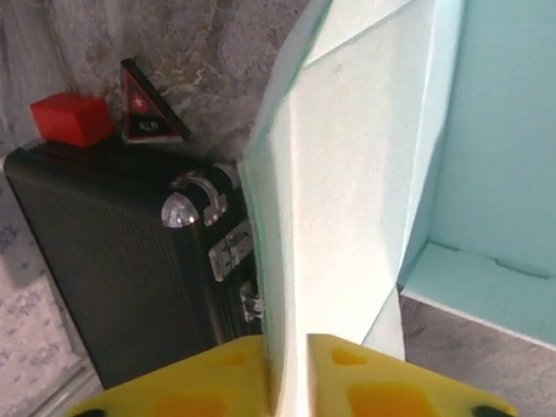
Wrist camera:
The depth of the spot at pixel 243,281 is 0.343 m.
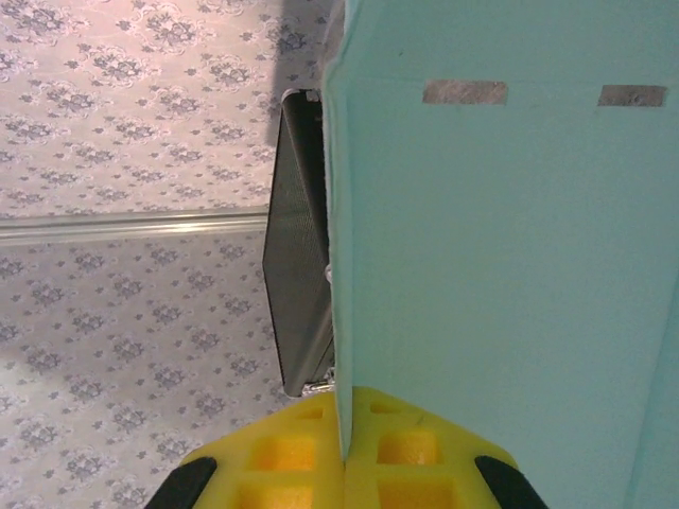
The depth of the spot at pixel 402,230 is 0.127 m.
